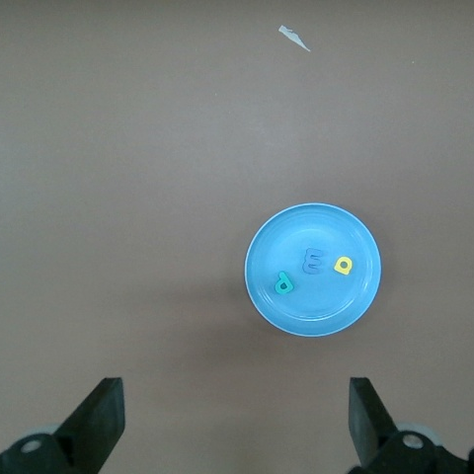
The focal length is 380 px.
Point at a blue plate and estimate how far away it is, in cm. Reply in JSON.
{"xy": [312, 259], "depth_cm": 56.8}
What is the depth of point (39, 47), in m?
0.542
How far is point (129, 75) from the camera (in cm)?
54.6
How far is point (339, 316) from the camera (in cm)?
57.0
